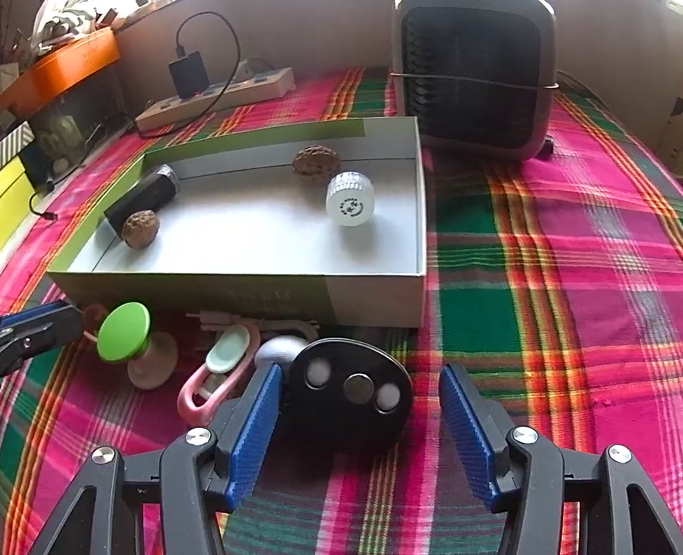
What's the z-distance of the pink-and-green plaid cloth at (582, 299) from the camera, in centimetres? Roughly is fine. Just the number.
14
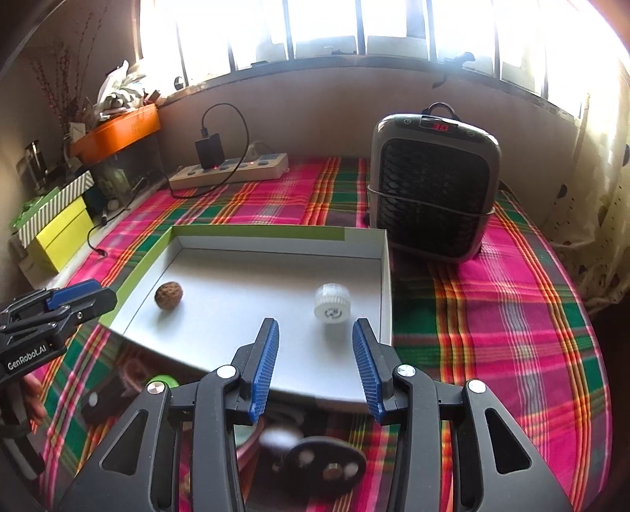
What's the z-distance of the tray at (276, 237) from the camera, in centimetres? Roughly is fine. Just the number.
24
